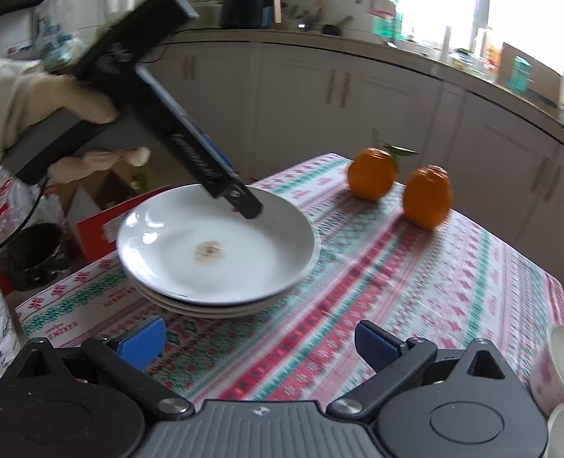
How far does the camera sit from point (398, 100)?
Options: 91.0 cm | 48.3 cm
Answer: 91.0 cm
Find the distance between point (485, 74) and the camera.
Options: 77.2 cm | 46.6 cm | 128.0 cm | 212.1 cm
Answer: 77.2 cm
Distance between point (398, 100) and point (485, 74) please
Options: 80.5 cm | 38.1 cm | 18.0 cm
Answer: 38.1 cm
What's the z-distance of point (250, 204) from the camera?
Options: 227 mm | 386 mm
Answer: 227 mm
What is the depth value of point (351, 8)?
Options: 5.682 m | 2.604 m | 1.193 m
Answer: 1.193 m
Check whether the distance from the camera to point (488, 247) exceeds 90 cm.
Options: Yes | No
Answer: No
